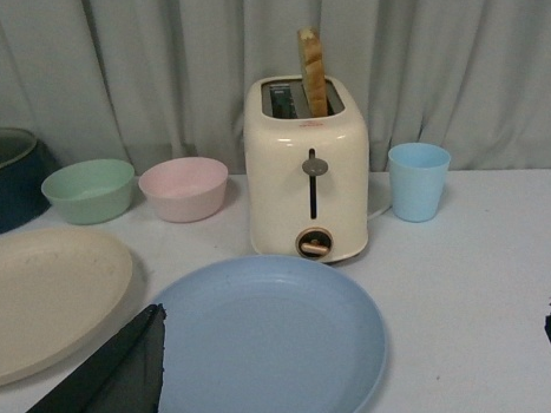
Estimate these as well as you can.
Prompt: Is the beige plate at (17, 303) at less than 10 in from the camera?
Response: No

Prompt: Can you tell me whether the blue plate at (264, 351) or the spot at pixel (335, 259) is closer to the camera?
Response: The blue plate at (264, 351)

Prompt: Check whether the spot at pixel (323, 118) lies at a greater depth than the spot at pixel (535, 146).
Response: No

